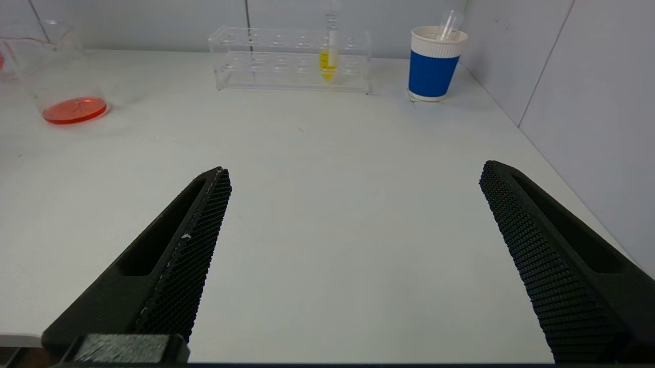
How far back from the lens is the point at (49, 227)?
28 centimeters
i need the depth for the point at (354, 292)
25 centimeters
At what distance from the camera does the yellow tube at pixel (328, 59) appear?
50 centimeters
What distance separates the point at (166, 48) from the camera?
66 centimeters
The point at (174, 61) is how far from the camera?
60 centimeters
